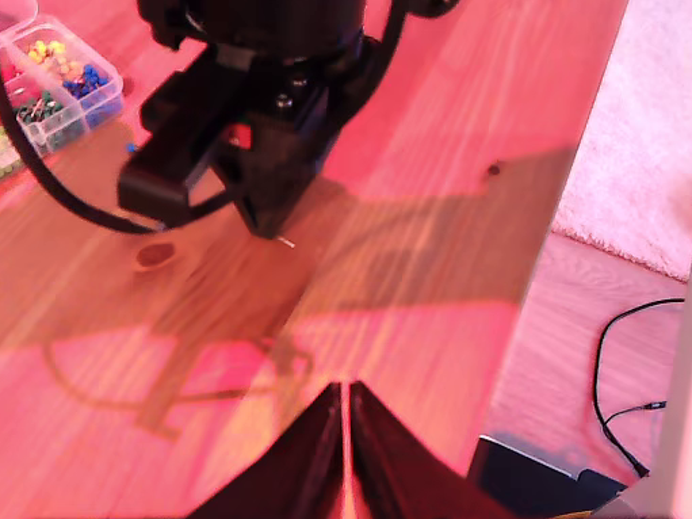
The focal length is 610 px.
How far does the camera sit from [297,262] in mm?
263

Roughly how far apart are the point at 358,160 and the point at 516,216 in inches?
3.11

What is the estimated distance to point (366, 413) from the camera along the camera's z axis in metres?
0.11

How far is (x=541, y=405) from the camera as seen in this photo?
102.8 cm

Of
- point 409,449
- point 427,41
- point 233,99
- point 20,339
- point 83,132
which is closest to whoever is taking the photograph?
point 409,449

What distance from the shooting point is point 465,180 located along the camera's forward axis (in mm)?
297

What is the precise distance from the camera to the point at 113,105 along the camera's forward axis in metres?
0.29

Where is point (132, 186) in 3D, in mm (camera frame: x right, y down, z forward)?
(-52, -18, 148)

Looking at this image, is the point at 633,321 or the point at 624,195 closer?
the point at 633,321

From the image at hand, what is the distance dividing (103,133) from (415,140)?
0.494ft

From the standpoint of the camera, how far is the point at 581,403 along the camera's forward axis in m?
1.04

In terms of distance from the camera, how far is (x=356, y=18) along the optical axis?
7.23 inches

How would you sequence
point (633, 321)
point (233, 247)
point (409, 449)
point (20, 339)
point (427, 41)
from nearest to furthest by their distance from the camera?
point (409, 449)
point (20, 339)
point (233, 247)
point (427, 41)
point (633, 321)

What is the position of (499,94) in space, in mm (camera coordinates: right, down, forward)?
(81, -88, 331)

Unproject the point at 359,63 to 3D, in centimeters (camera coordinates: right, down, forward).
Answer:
(0.5, -6.9, 21.7)

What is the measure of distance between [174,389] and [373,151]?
14.8 cm

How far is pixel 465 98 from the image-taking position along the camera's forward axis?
327 millimetres

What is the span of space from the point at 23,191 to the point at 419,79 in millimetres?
203

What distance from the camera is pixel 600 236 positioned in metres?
1.22

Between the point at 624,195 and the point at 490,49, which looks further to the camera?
the point at 624,195

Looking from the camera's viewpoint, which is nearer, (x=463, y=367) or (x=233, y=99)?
(x=233, y=99)

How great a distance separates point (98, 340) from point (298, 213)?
0.10 meters

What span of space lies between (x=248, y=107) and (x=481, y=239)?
0.14 m
